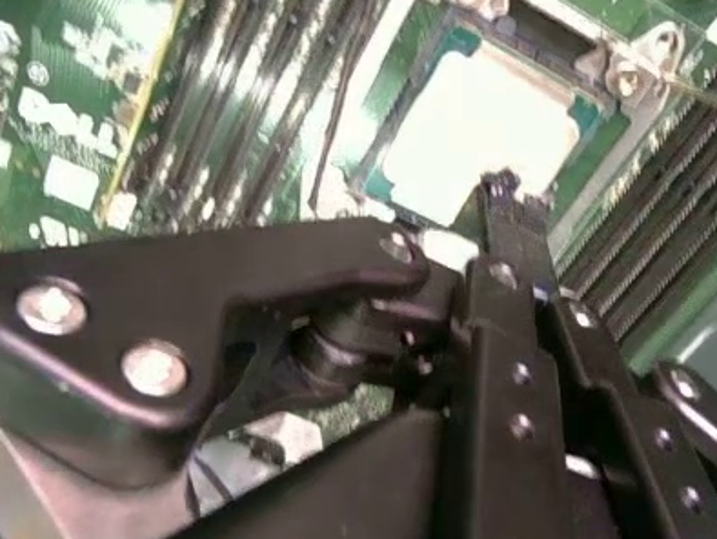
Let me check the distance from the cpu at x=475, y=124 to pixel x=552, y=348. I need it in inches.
approx. 3.2 in
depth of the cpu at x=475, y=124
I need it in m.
approx. 0.185 m
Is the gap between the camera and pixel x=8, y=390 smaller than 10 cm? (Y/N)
Y
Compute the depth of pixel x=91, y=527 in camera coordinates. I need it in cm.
approx. 6.7 cm
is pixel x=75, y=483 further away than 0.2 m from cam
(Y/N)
N
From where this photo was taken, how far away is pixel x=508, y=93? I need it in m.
approx. 0.179 m
